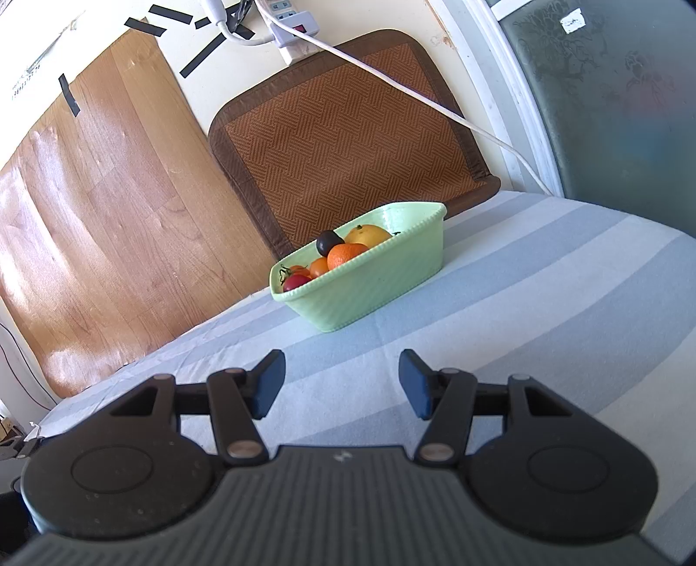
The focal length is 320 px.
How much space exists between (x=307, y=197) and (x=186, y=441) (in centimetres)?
46.9

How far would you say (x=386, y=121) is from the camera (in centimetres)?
46.4

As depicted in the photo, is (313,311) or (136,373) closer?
(313,311)

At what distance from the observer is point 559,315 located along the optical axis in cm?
16.0

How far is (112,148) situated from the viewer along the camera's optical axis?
451mm

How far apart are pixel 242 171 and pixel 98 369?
0.57 metres

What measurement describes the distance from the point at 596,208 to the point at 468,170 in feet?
0.96

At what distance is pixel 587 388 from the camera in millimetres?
110

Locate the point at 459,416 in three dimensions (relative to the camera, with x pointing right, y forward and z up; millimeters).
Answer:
(28, 68, -32)

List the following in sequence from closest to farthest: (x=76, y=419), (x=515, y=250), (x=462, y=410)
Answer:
(x=462, y=410) < (x=515, y=250) < (x=76, y=419)

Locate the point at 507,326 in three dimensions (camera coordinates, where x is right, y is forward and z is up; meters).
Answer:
(0.103, 0.179, -0.028)

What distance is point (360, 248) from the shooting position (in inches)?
10.30

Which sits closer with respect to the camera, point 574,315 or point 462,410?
point 462,410

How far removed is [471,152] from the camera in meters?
0.49

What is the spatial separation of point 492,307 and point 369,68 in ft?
1.02

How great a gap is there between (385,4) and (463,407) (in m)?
0.61

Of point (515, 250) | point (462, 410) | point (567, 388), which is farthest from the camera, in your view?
point (515, 250)

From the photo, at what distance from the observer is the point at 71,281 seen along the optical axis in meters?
0.53

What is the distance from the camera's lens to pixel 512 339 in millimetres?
167

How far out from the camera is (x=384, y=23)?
0.42 m

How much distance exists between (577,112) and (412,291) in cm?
33.2

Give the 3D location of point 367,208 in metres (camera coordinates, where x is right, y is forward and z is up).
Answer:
(0.044, 0.513, 0.115)

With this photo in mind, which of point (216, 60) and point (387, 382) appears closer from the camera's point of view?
point (387, 382)
